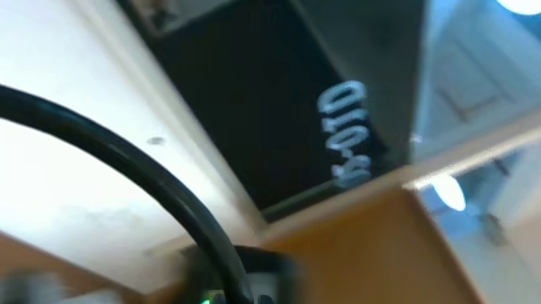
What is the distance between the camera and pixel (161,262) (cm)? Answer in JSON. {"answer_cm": 100.6}
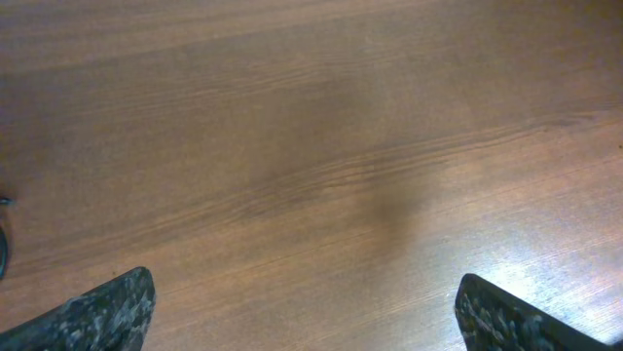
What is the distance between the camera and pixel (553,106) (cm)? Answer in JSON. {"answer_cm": 52.5}
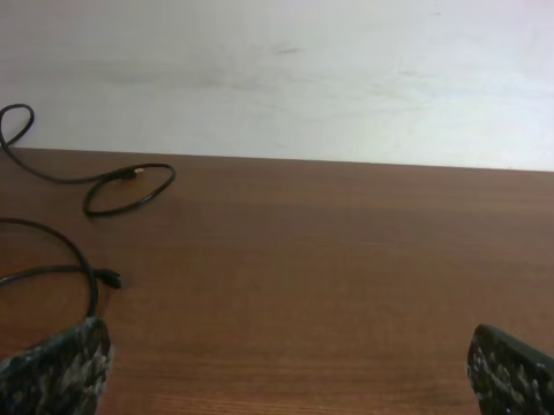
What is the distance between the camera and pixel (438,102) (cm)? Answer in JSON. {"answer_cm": 56.1}
